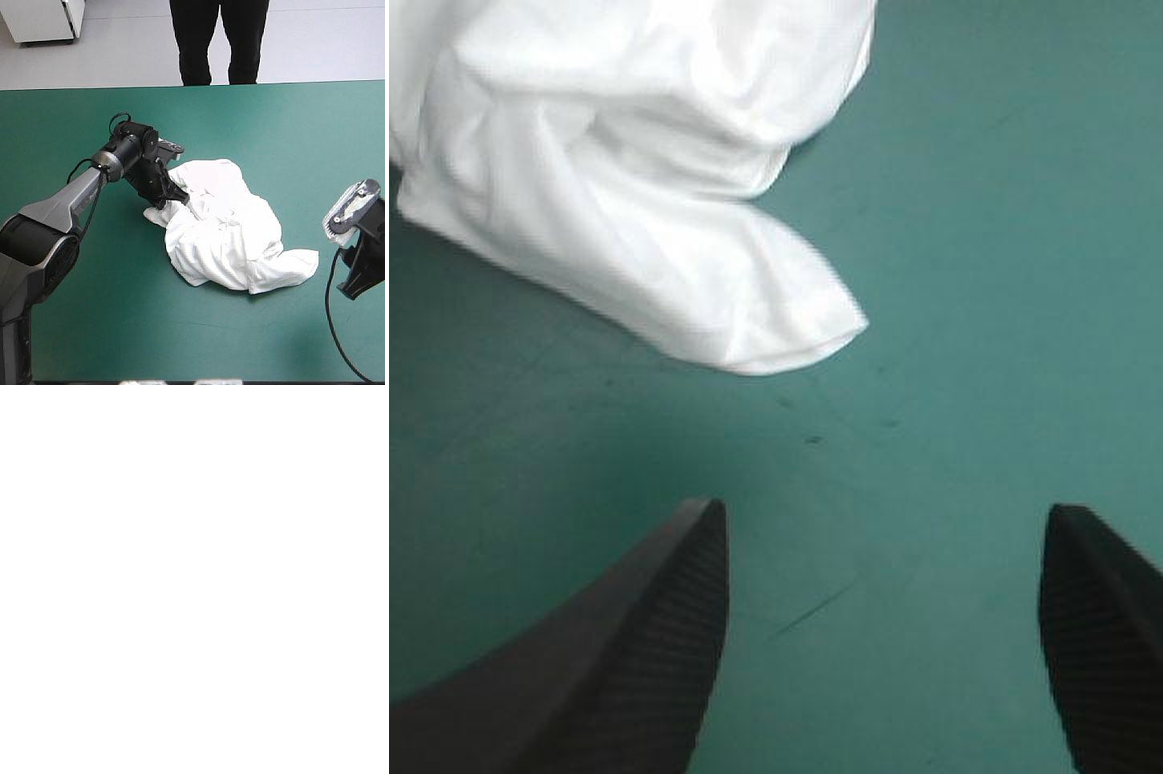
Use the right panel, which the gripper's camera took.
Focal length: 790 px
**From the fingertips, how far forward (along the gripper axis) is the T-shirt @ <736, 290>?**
0.194 m

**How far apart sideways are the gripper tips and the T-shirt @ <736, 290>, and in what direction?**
0.057 m to the left

